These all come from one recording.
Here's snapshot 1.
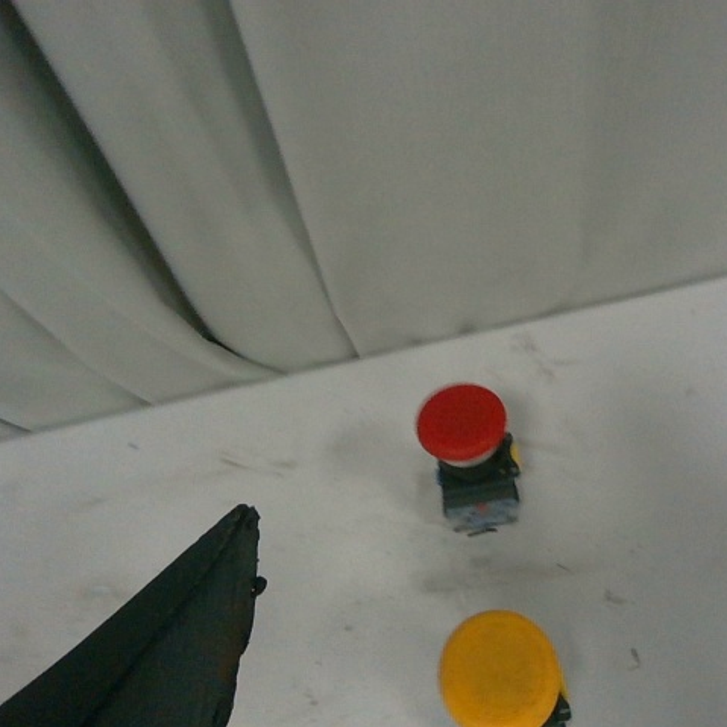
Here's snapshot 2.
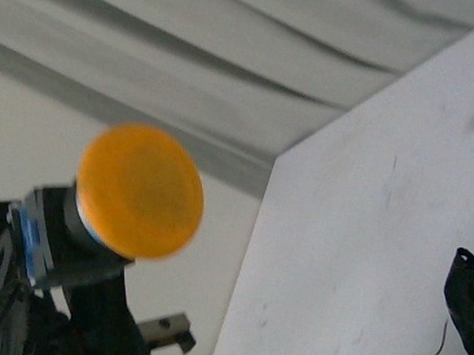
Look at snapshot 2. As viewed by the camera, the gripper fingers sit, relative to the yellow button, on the right.
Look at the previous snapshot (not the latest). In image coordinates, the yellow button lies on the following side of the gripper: right.
